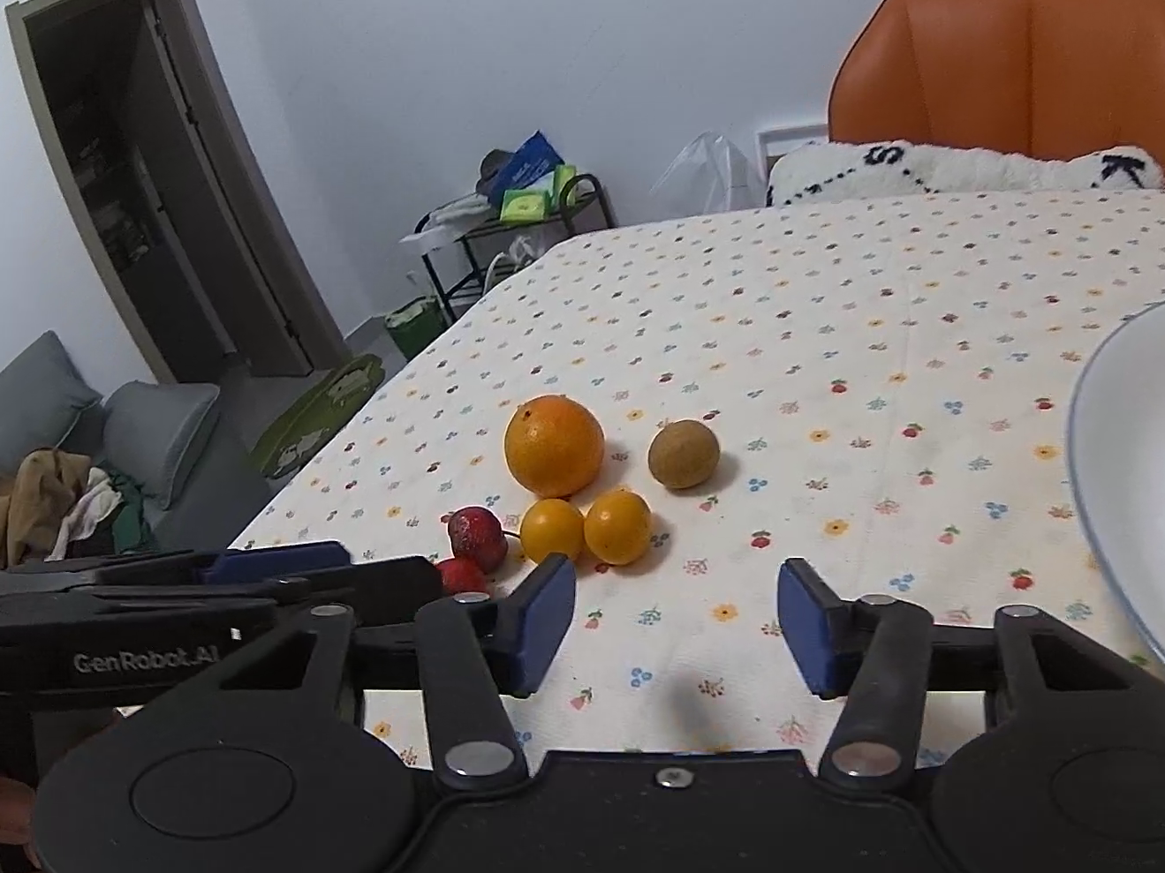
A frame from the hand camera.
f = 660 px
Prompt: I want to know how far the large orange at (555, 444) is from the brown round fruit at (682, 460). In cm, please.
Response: Approx. 5.1 cm.

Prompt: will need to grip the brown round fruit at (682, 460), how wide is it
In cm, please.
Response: Approx. 2.7 cm.

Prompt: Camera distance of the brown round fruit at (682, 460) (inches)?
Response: Approx. 9.6 in.

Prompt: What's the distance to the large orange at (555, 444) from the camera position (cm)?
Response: Approx. 25.4 cm.

